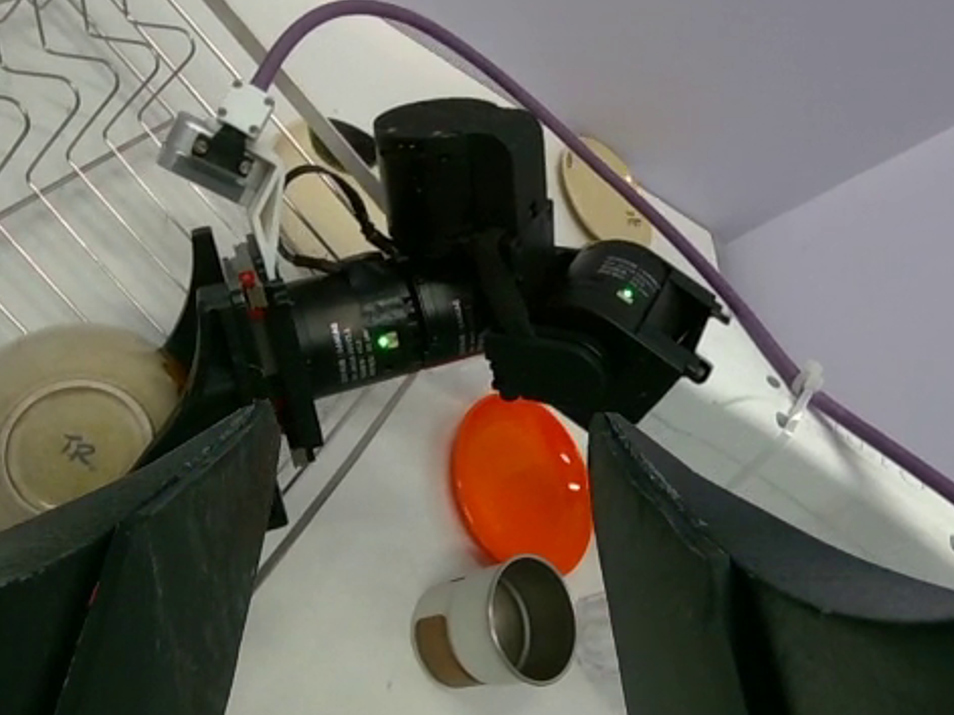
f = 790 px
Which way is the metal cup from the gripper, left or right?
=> right
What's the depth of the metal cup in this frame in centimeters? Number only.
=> 46
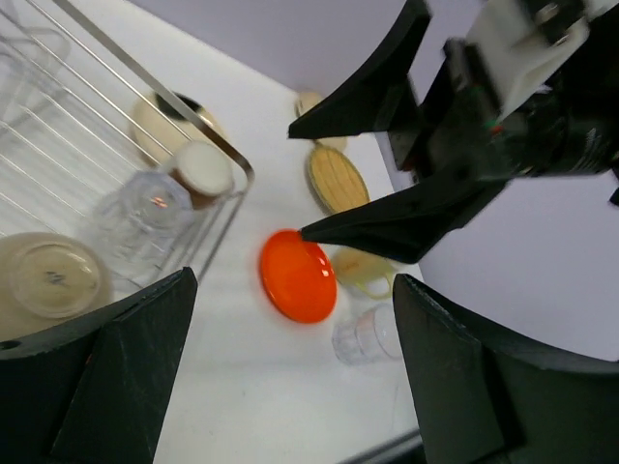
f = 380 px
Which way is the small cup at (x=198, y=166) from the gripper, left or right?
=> left
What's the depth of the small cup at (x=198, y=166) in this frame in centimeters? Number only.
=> 39
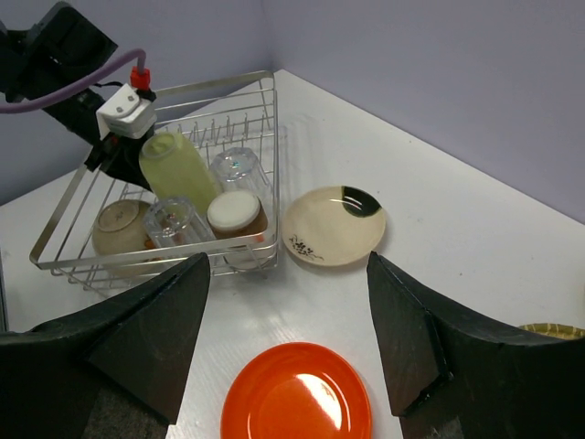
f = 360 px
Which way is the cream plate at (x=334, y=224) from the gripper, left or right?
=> right
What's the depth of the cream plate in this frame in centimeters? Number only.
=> 53
